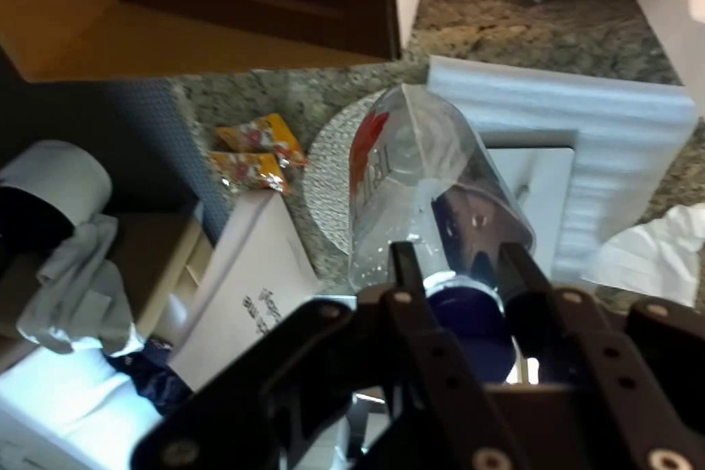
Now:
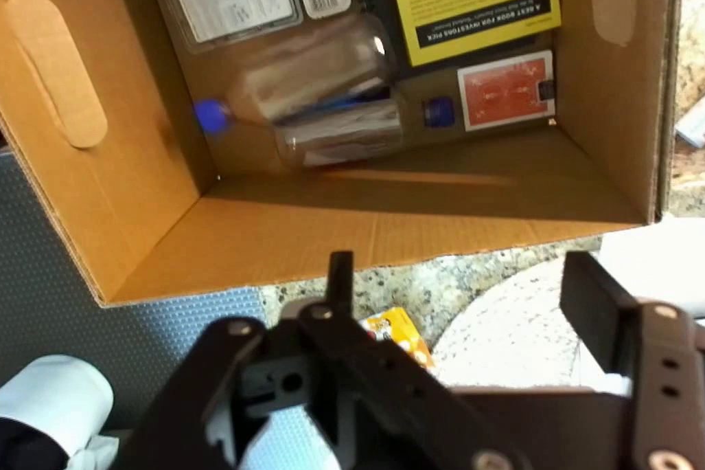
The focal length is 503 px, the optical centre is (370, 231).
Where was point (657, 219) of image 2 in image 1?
[398, 57]
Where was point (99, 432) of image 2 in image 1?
[101, 211]
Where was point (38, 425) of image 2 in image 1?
[47, 198]
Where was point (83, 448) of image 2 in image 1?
[87, 222]
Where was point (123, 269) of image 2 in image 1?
[44, 54]
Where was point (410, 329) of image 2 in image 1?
[286, 132]
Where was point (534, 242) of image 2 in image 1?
[317, 65]
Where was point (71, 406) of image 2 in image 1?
[74, 186]
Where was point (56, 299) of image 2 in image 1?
[49, 87]
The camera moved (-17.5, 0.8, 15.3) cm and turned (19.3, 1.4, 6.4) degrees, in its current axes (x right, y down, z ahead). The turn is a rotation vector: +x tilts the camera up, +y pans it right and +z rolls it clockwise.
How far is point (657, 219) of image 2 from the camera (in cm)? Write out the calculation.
In image 1: (398, 57)
Lens distortion: small
Without the rotation = (398, 57) rotated by (-19.3, -1.4, -6.4) degrees = (375, 231)
Disparity in x = 375 - 657 = -282 px
Pixels from centre = 375 - 370 = 5 px
Depth = (focal length * move right - pixels from centre * move ahead) / disparity = (503 * (-17.5) - 5 * 15.3) / (-282) = (-8802.5 - 76.5) / (-282) = -8879 / (-282) = 31.5 cm
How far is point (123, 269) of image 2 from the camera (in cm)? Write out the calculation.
In image 1: (44, 54)
Lens distortion: small
Without the rotation = (44, 54) rotated by (-19.3, -1.4, -6.4) degrees = (34, 265)
Disparity in x = 34 - 123 = -89 px
Pixels from centre = 34 - 370 = -336 px
Depth = (focal length * move right - pixels from centre * move ahead) / disparity = (503 * (-17.5) - (-336) * 15.3) / (-89) = (-8802.5 - (-5140.8)) / (-89) = -3661.7 / (-89) = 41.1 cm
